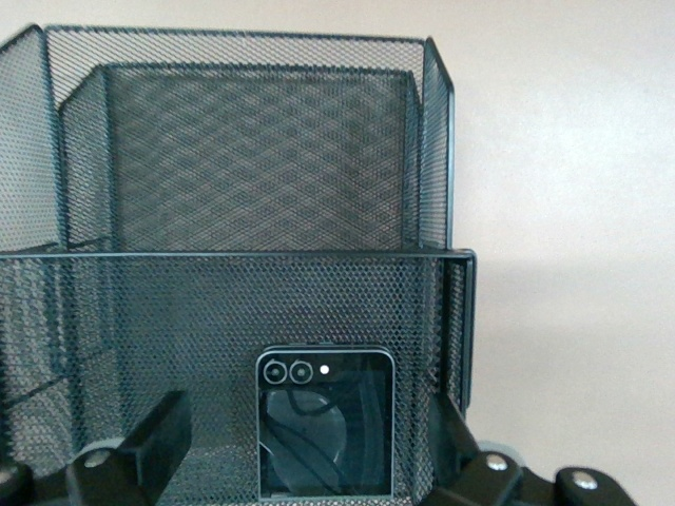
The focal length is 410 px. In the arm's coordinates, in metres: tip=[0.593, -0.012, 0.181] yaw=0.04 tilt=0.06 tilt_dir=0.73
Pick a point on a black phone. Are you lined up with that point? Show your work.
Black phone: at (324, 394)
Spot straight below the gripper: (314, 363)
Gap right in the picture: about 0.005 m
Gap up in the picture: about -0.016 m
Picture right, in the arm's axes = (cos(yaw), sin(yaw)) = (cos(0.04), sin(0.04)) = (0.999, 0.040)
Picture up, in the arm's axes = (-sin(yaw), cos(yaw)) = (-0.040, 0.999)
Move = gap right * picture right + gap up * picture up = 0.005 * (0.999, 0.040) + (-0.016) * (-0.040, 0.999) = (0.006, -0.016) m
Goal = tip + move = (0.593, -0.012) + (0.006, -0.016) = (0.599, -0.028) m
Length of the move = sqrt(0.006^2 + (-0.016)^2) = 0.017 m
Lined up (within 0.02 m)? 0.017 < 0.02, so yes
